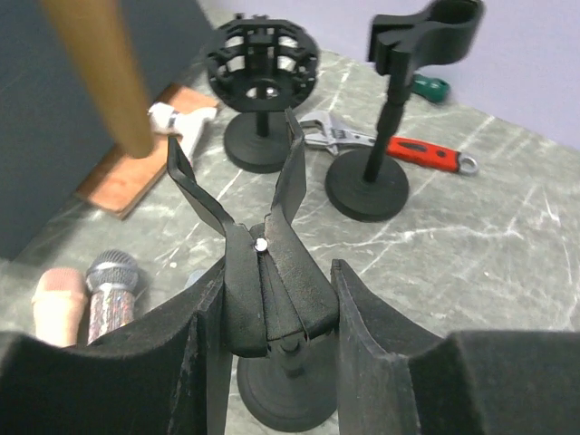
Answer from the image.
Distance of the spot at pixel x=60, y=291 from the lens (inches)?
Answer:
about 15.2 in
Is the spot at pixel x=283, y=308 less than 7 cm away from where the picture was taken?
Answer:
no
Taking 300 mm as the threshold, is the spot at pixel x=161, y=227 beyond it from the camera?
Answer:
yes
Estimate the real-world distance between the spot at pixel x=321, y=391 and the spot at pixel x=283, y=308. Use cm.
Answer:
about 27.5 cm
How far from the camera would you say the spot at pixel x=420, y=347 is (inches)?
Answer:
about 2.7 in
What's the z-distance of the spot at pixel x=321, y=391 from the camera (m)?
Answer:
about 0.353 m
